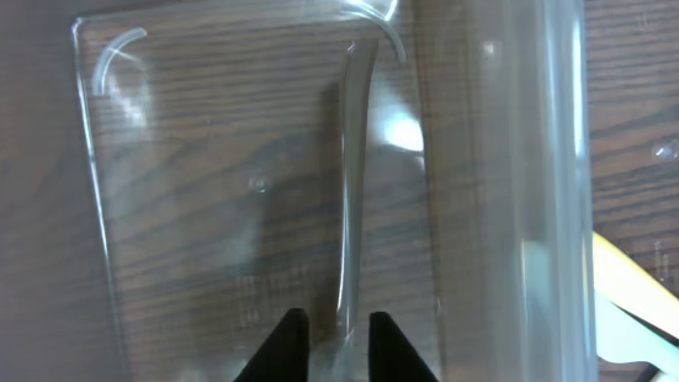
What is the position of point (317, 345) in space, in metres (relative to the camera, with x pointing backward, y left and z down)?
(-0.198, 0.011, 0.076)

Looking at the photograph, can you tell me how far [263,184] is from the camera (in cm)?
19.1

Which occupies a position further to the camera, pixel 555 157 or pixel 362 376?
pixel 362 376

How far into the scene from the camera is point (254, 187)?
0.629 feet

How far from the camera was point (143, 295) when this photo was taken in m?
0.201

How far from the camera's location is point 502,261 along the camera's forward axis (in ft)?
0.619

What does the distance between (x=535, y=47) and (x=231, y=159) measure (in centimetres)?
14.6

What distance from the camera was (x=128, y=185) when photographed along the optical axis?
0.639 ft

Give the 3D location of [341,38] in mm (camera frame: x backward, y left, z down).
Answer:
(-181, -1, -69)

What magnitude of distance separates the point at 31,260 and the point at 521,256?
243mm

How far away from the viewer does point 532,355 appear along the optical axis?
19.1 centimetres

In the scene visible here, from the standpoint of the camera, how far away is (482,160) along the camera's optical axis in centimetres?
18.4

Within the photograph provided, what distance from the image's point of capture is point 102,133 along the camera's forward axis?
192mm

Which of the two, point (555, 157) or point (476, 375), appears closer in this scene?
point (555, 157)

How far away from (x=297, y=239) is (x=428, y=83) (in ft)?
0.312

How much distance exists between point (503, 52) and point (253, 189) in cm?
13.1

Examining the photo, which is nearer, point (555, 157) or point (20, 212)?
point (555, 157)

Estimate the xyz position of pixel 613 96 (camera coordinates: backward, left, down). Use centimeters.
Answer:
(-17.8, -12.3, -4.3)

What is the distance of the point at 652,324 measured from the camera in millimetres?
178

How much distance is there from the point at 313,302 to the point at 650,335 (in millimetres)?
151
